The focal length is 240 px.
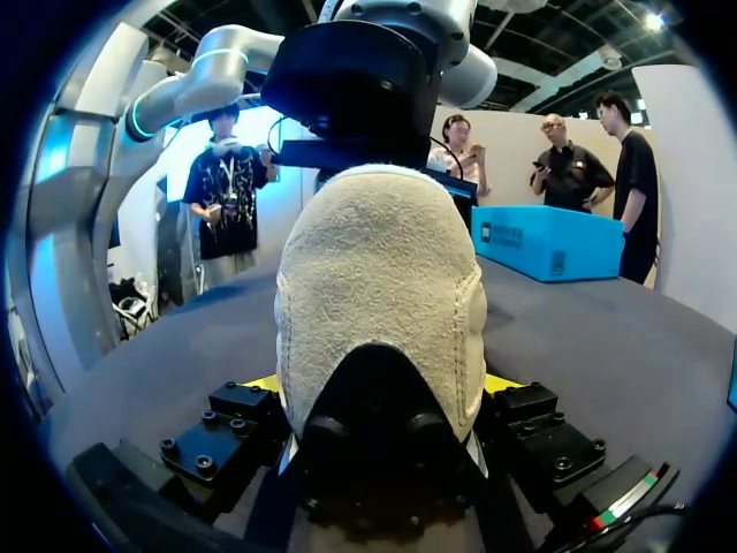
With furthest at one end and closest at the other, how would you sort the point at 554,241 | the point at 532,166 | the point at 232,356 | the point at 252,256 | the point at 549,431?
the point at 532,166, the point at 252,256, the point at 554,241, the point at 232,356, the point at 549,431

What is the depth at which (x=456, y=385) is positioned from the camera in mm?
63

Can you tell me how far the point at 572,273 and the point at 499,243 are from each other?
20.5 centimetres

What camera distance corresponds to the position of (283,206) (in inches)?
75.30

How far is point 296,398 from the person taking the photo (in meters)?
0.065

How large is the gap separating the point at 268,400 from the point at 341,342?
4.2 cm

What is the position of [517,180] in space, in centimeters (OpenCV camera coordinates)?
(111.9, -86.7, 168.4)

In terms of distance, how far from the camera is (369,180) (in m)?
0.065

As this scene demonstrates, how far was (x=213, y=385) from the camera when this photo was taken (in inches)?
5.56

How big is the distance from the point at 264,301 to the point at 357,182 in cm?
32.0

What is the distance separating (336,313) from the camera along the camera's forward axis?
65 mm

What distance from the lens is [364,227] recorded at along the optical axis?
6.5 centimetres

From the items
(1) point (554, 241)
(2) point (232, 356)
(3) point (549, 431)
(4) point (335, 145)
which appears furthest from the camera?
(1) point (554, 241)

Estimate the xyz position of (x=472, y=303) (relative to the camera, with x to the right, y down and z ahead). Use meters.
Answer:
(0.027, 0.006, 0.070)

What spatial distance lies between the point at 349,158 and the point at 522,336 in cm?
21.9

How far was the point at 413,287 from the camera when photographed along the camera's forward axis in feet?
0.213

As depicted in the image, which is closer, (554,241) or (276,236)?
(554,241)

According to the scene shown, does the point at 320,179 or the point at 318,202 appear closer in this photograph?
the point at 318,202

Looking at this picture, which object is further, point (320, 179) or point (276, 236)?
point (276, 236)

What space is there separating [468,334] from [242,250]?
135.4 cm

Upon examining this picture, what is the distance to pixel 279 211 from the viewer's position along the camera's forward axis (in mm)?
1919

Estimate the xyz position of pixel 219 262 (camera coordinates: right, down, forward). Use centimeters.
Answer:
(-87.4, -11.3, 106.7)

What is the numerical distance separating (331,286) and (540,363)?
187 mm
